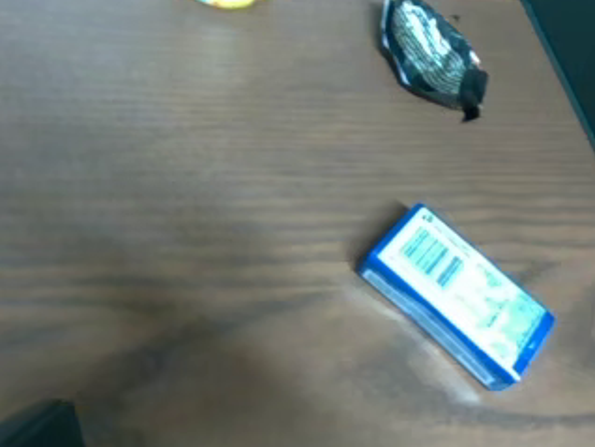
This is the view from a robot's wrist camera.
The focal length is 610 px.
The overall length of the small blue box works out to 7.5 centimetres.
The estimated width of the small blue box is 3.9 centimetres.
